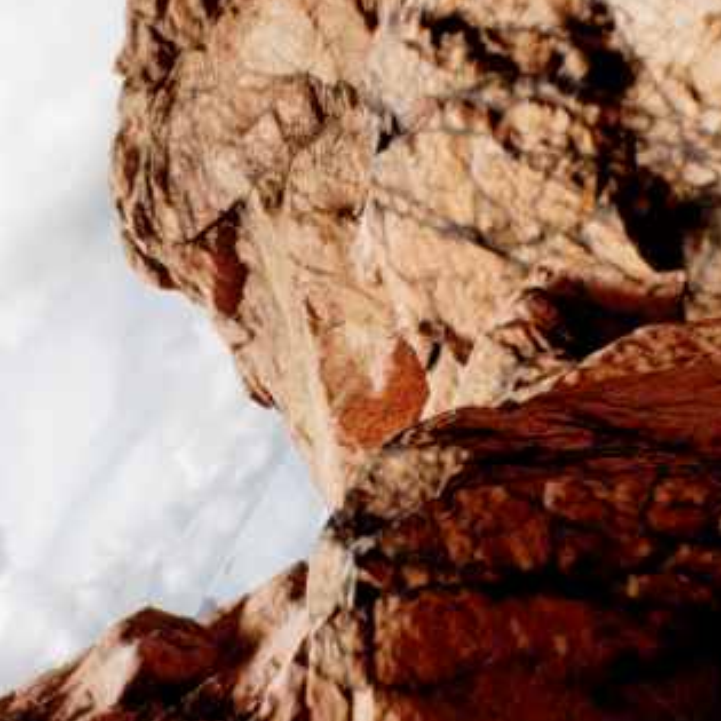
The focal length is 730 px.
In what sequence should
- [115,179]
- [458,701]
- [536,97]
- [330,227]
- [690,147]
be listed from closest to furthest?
[458,701] < [690,147] < [536,97] < [330,227] < [115,179]

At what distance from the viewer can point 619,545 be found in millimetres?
7989

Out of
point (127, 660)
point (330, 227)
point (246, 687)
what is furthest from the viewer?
point (127, 660)

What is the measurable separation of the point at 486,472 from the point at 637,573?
2.13 m

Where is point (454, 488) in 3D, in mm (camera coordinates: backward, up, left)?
(-9076, -1609, -1123)

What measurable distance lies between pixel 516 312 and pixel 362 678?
8.50 meters

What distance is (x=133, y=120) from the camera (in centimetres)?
3673

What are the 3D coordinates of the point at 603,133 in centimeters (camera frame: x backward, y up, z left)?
(-1400, 410, -438)

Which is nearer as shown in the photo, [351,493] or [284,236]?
[351,493]

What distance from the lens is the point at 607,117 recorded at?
555 inches

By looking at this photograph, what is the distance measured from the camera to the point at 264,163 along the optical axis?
3033cm

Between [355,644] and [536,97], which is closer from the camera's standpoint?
[355,644]

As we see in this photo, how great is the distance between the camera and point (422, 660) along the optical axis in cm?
777

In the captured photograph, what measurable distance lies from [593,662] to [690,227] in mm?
8944

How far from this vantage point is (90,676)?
5223cm

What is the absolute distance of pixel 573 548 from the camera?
8094 mm

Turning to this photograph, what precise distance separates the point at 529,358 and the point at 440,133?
5.88 meters

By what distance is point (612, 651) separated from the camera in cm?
742

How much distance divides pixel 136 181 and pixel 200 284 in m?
6.31

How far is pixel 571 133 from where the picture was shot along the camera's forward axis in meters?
14.4

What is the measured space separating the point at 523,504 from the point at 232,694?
40.5m

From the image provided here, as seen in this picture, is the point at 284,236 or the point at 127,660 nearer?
the point at 284,236

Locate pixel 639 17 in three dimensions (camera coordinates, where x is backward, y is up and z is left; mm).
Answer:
(-13890, 6130, -4957)
